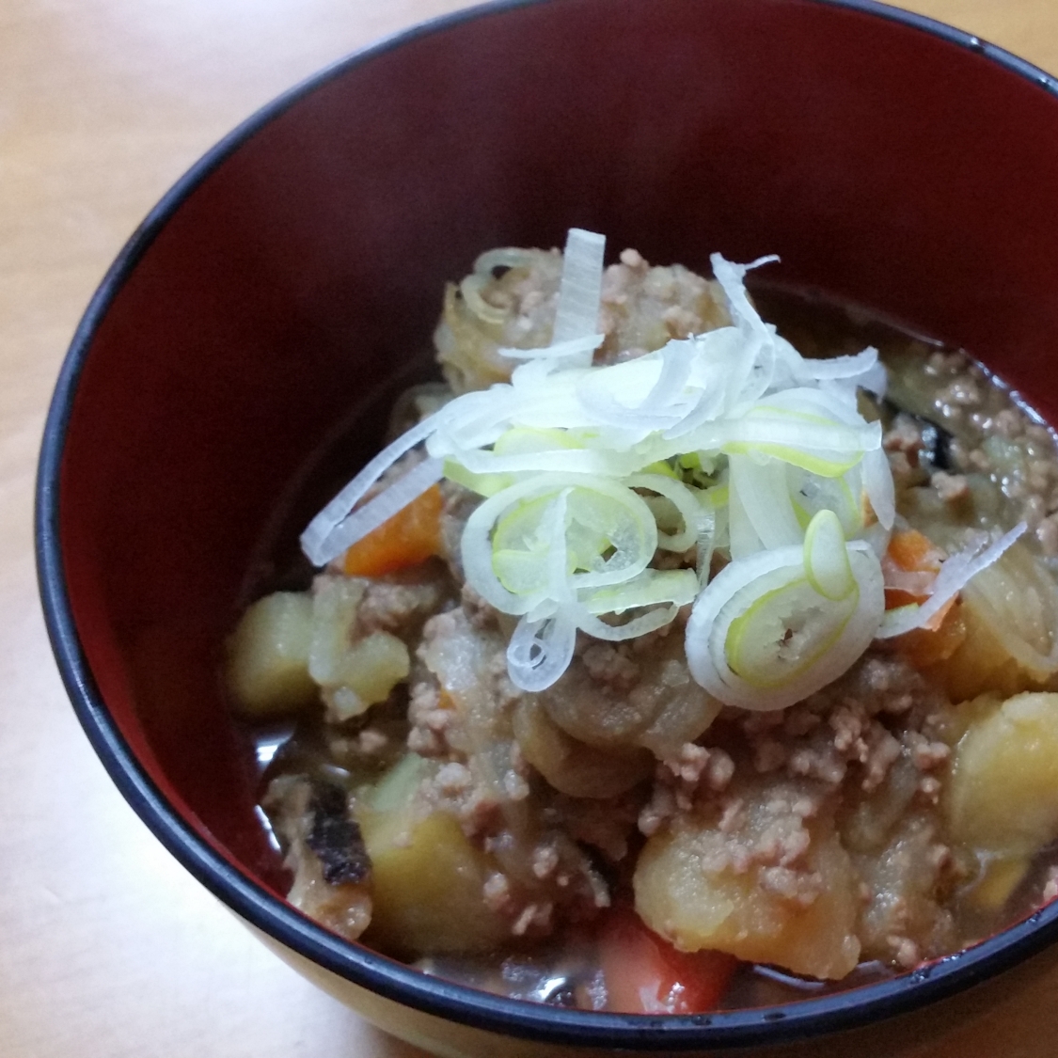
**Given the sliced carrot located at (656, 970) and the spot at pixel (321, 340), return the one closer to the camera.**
The sliced carrot located at (656, 970)

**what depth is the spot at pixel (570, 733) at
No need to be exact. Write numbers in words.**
Six inches

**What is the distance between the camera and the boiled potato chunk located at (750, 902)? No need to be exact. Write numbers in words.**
Six inches

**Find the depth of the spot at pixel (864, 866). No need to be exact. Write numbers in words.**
Six inches

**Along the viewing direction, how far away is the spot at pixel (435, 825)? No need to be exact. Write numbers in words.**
Six inches

